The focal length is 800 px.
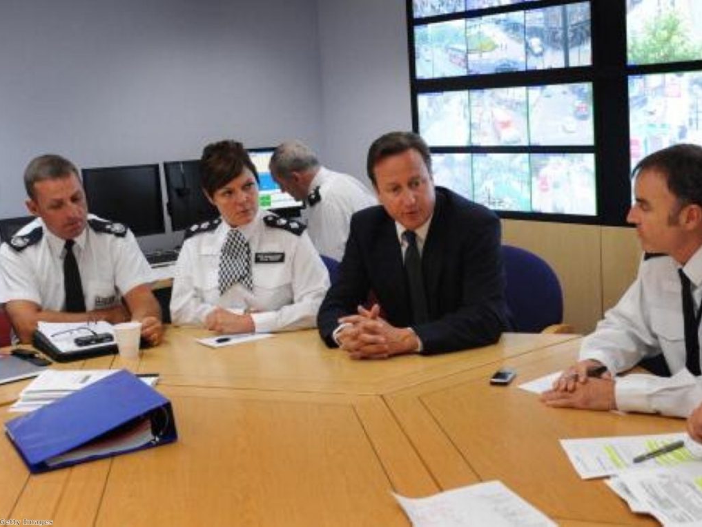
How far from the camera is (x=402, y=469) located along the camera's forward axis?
1.64 metres

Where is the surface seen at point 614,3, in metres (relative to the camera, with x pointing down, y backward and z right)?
(-1.39, -4.29, 1.41)

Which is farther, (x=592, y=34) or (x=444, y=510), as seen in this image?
(x=592, y=34)

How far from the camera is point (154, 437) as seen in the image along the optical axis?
1.86m

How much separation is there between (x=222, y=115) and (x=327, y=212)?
1866 millimetres

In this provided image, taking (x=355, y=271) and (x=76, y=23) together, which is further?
(x=76, y=23)

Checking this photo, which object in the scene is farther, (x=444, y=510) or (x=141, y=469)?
(x=141, y=469)

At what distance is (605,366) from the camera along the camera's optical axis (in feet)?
6.75

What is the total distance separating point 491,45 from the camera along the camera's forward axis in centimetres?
498

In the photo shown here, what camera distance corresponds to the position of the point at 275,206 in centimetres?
580

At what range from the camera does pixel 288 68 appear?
613cm

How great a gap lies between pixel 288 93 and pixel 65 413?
4.57 m

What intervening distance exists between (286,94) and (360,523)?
506cm

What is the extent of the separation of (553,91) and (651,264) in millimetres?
2755

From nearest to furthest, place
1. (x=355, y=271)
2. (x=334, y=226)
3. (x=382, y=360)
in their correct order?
(x=382, y=360)
(x=355, y=271)
(x=334, y=226)

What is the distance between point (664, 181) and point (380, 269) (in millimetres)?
1034

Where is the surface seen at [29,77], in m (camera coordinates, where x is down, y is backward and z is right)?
(-1.15, -4.99, -2.00)

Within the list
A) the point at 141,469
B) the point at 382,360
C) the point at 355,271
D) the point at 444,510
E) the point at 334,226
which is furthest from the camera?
the point at 334,226

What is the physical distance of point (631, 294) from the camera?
2.23 metres

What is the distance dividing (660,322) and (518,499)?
89 cm

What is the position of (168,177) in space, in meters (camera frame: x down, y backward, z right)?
(-0.58, -5.36, -1.22)

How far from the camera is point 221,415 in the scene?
2.01 m

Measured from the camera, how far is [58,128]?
202 inches
